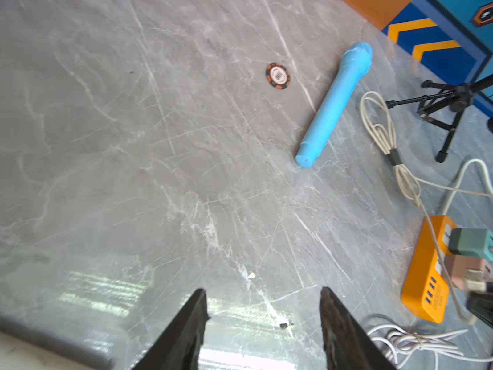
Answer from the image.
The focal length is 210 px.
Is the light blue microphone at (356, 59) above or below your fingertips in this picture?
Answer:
Above.
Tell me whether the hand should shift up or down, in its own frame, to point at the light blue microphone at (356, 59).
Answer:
Up.
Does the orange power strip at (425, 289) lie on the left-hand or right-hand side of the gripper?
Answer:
Right.
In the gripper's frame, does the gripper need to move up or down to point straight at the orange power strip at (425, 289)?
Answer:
Down.
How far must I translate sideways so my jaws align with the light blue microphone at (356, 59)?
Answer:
14.6cm to the right.
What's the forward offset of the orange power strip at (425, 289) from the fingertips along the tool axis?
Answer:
14.0cm.
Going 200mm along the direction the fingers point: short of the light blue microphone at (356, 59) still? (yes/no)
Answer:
Yes.
